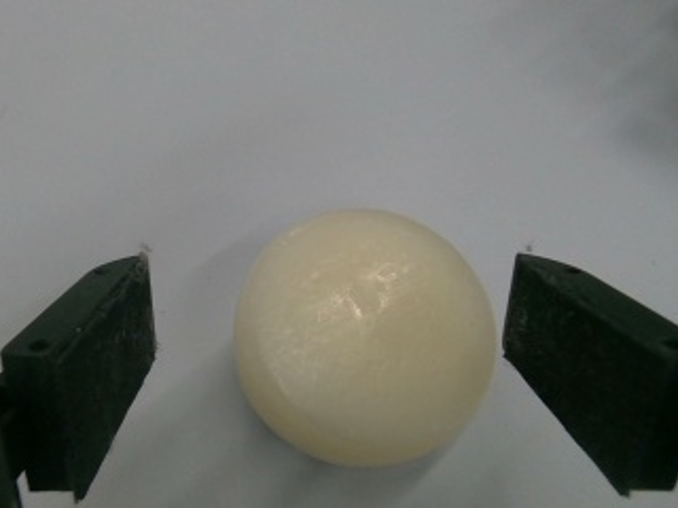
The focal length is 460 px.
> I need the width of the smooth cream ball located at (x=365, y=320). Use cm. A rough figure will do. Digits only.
6
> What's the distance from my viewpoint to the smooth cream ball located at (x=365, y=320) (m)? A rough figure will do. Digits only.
0.11
